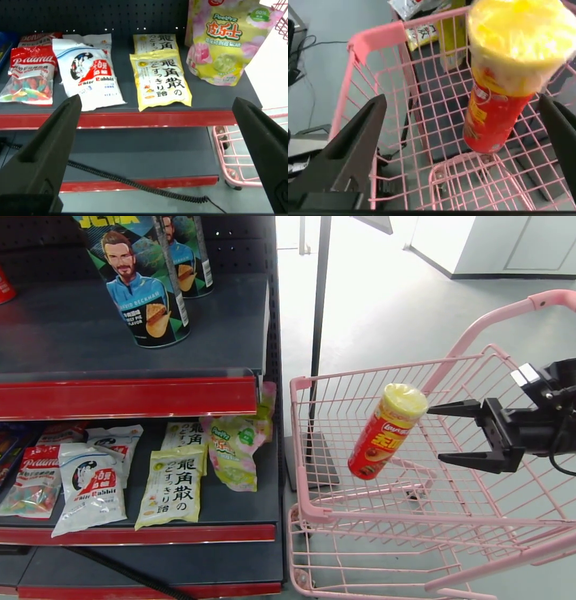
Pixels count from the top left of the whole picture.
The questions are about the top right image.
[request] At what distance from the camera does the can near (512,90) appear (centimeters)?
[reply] Somewhere near 13.5 cm.
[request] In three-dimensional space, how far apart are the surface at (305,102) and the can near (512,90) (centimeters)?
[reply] It's about 147.5 cm.
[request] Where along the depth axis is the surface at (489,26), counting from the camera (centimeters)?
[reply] Roughly 11.9 cm from the viewpoint.
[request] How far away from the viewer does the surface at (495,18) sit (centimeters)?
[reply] I'd estimate 12.1 cm.
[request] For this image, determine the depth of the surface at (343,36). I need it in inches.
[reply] About 65.0 in.
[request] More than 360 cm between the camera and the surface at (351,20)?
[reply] No
